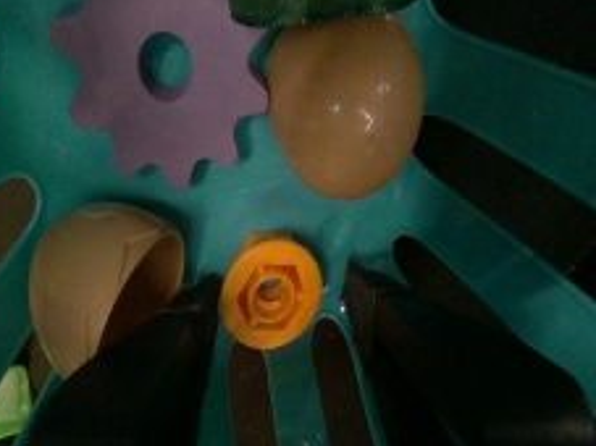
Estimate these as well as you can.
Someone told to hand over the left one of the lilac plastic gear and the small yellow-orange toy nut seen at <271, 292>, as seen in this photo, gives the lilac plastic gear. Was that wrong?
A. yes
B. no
B. no
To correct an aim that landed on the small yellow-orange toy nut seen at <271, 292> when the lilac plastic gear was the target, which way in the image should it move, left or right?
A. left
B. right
A. left
